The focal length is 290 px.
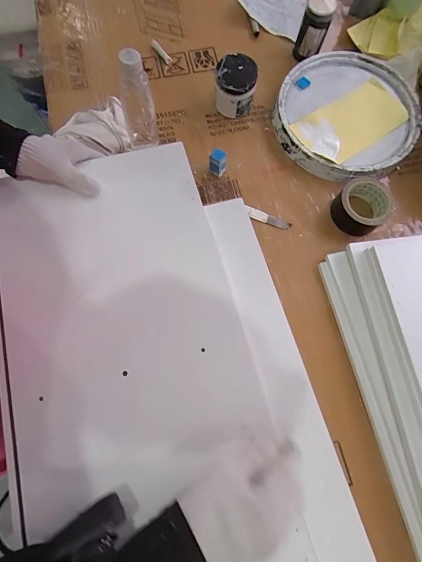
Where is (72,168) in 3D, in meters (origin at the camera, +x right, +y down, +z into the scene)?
(-0.190, -0.155, 0.404)

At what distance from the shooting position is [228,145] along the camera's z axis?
60.6 cm

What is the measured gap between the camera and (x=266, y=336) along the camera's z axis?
1.274 feet

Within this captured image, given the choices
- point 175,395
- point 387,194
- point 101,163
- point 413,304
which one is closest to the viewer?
point 175,395

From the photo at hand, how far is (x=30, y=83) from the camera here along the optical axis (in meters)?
1.092

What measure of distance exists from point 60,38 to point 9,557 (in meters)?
0.948

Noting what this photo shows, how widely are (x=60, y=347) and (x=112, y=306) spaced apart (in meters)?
0.075

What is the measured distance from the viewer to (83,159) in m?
0.421

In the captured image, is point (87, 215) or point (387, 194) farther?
point (387, 194)

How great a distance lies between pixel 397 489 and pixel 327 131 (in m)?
0.638

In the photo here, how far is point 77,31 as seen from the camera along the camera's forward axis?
27.73 inches

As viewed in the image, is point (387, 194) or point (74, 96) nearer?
point (387, 194)

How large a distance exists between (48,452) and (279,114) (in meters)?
0.662

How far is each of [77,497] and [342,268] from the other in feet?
1.627

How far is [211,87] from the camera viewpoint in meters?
0.651

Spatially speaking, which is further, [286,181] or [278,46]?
[278,46]

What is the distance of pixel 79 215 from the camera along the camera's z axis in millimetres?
400

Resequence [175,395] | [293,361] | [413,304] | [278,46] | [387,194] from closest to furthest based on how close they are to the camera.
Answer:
[175,395] < [293,361] < [387,194] < [413,304] < [278,46]

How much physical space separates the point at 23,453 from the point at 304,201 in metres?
0.573

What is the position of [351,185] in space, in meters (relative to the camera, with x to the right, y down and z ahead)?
(0.252, -0.171, 0.527)

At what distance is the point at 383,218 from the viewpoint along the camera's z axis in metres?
0.515

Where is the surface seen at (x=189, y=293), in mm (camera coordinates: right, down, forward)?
(-27, 16, 377)

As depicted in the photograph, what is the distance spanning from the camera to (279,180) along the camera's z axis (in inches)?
22.91
